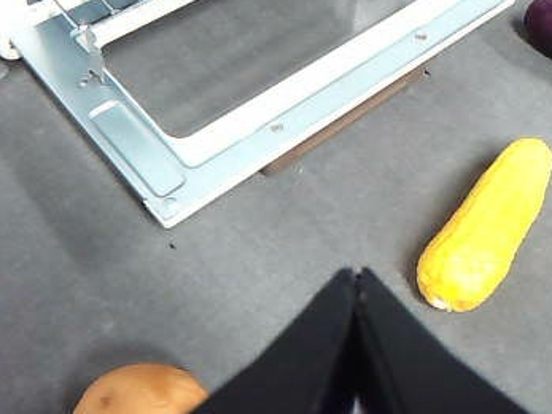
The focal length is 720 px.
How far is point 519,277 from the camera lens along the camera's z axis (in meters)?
0.432

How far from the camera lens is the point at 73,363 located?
1.321ft

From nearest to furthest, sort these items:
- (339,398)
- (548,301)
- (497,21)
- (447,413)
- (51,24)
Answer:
(447,413), (339,398), (548,301), (51,24), (497,21)

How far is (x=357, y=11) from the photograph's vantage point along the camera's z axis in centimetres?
53.3

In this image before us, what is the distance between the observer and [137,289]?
1.390ft

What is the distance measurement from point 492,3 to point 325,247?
205mm

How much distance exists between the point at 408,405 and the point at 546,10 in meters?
0.484

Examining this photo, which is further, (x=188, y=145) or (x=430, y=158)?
(x=430, y=158)

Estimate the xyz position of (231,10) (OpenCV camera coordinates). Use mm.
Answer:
(-33, -145, 528)

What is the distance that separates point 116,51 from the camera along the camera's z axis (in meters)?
0.505

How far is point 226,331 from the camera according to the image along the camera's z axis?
0.413 metres

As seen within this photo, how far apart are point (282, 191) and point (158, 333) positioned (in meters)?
0.112

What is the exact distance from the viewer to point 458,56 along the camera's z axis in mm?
517

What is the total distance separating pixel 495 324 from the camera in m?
0.418

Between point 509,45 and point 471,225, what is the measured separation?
0.193m

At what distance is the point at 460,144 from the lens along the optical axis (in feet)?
1.569

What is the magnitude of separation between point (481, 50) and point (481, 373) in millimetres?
243

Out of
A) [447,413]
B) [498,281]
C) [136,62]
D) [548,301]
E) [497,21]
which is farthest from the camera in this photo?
[497,21]

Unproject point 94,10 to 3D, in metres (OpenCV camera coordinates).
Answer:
(-0.116, -0.126, 0.470)

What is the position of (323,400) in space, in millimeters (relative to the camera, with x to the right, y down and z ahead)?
(6, 24, 92)

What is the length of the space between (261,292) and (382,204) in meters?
0.095

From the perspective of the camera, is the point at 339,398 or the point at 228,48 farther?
the point at 228,48

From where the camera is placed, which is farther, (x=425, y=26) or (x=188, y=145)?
(x=425, y=26)
